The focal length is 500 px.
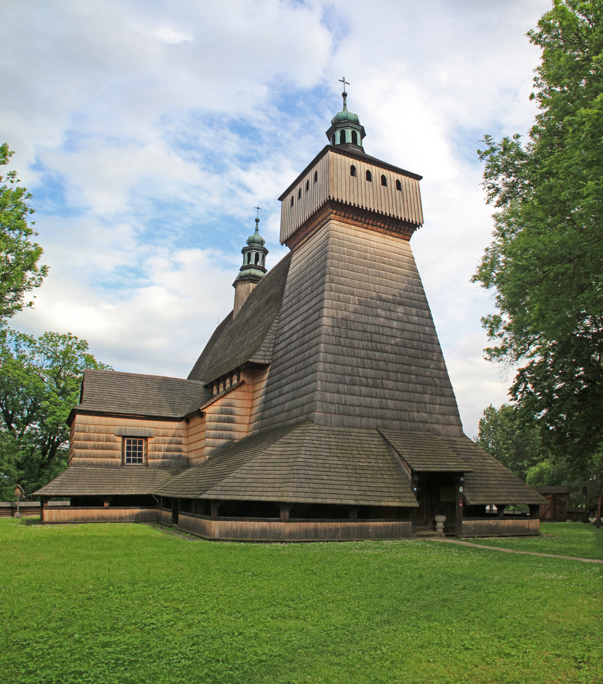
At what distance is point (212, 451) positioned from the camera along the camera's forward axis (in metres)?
22.7

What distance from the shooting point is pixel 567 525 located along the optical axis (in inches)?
1056

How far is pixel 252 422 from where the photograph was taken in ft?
74.9

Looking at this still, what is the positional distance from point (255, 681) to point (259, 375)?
18559mm

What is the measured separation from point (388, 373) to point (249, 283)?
80.8 feet

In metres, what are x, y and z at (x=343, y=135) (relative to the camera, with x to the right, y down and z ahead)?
(2.25, -10.98, 26.61)

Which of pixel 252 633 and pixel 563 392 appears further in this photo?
pixel 563 392

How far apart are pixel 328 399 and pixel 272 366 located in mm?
5022

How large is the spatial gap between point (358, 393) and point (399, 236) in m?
9.14

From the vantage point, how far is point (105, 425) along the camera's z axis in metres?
25.0

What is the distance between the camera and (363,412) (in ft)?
60.6

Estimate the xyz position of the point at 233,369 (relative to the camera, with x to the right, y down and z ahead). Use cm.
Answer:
(-324, 132, 2400)

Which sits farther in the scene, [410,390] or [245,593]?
[410,390]

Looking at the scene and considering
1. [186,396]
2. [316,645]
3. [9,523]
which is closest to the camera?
[316,645]

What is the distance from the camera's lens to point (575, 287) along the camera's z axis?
13.6 meters

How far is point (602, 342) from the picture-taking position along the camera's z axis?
19.5 metres

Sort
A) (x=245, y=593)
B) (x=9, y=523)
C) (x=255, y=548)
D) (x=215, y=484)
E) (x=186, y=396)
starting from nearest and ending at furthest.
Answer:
(x=245, y=593) < (x=255, y=548) < (x=215, y=484) < (x=9, y=523) < (x=186, y=396)

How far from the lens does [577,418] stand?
68.1ft

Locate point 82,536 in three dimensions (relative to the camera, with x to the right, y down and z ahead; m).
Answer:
(-6.86, 6.12, 15.74)

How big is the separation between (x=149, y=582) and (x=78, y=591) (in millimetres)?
1094

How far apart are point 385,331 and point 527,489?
7.84 meters

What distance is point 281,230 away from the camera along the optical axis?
26.9 metres

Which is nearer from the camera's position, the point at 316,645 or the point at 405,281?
the point at 316,645
